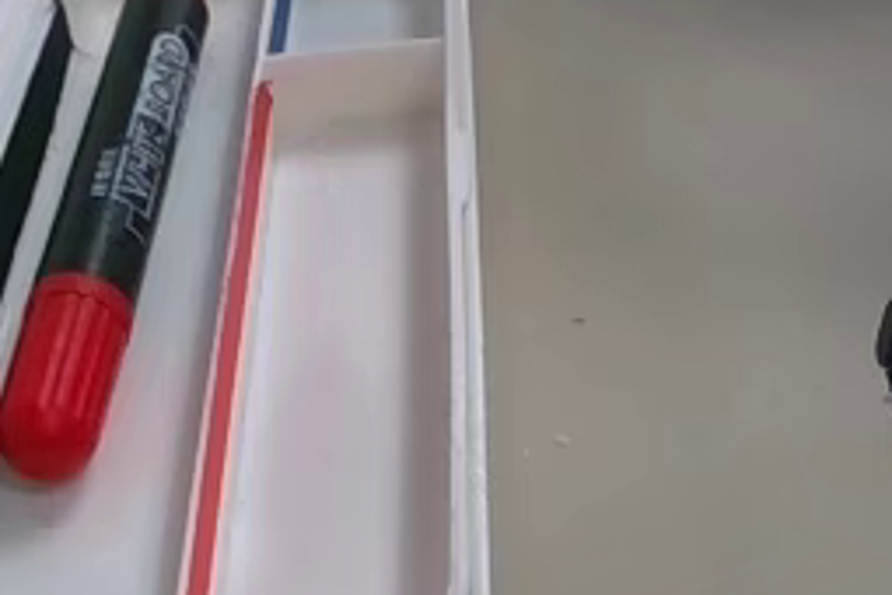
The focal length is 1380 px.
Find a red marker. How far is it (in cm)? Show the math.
Position in the image: (96, 229)
Endpoints: (58, 216), (152, 243)
Span in the image = √((152 - 58)² + (243 - 216)²) = 98 px
Physical span ≈ 1.5 cm
Depth = focal length · physical span / span in the image = 1380 · 1.5 / 98 = 21.1 cm
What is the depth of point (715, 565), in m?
0.173
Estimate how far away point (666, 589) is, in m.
0.172
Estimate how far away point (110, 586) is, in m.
0.184
